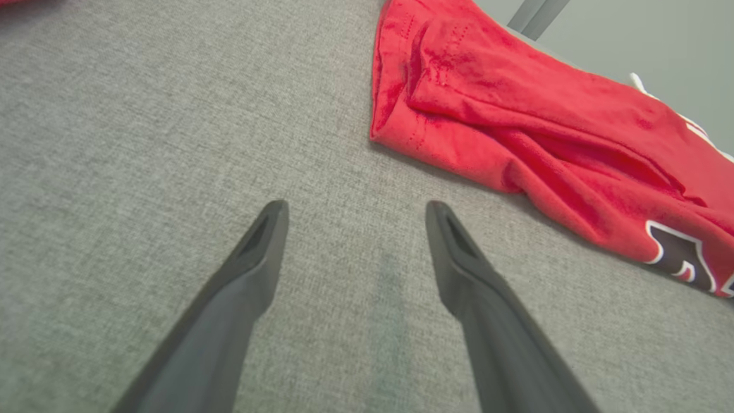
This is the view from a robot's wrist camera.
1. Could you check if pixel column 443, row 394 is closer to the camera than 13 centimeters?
yep
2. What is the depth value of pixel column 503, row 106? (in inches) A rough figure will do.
From where the picture was taken, pixel column 503, row 106 is about 6 inches away.
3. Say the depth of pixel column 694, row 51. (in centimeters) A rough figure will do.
Looking through the camera, pixel column 694, row 51 is about 60 centimeters away.
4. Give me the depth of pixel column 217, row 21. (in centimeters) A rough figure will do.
The range from the camera to pixel column 217, row 21 is 15 centimeters.
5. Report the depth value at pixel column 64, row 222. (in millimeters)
Along the camera's viewing axis, pixel column 64, row 222 is 87 millimeters out.
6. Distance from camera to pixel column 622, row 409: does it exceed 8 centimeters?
yep
